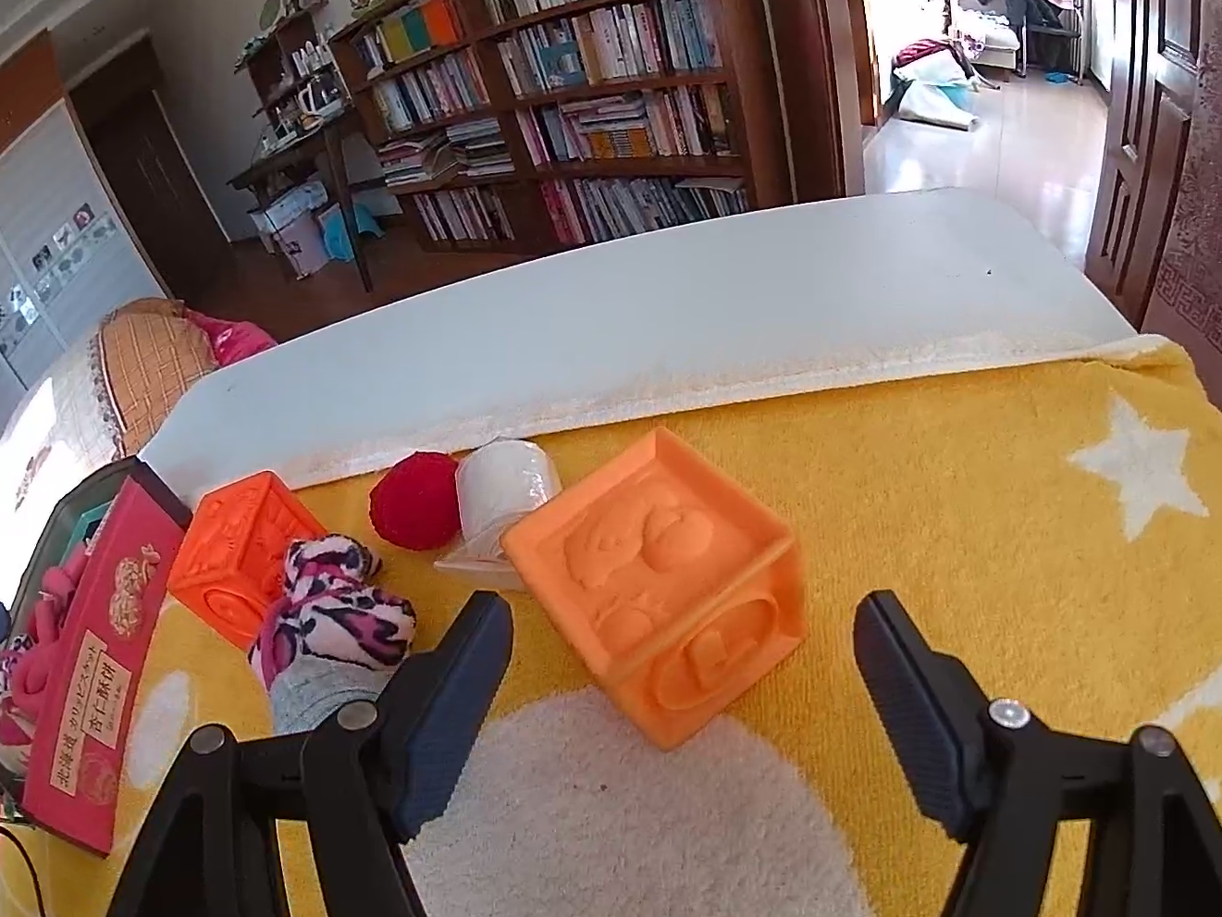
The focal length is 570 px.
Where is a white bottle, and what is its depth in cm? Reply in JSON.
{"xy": [507, 489], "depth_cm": 17.6}
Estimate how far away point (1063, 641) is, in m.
0.131
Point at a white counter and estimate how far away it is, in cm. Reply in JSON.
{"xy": [693, 290], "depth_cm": 30.3}
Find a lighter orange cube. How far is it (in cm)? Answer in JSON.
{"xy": [663, 595], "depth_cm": 12.1}
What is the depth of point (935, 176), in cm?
191.7
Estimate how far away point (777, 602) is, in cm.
13.1
